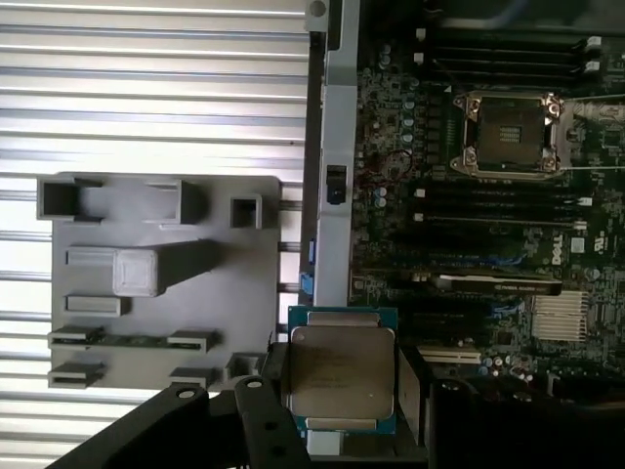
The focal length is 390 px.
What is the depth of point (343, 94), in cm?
19.3
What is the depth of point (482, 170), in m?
0.341
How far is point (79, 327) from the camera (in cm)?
36.4
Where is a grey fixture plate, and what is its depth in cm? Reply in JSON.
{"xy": [230, 300], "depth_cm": 36.8}
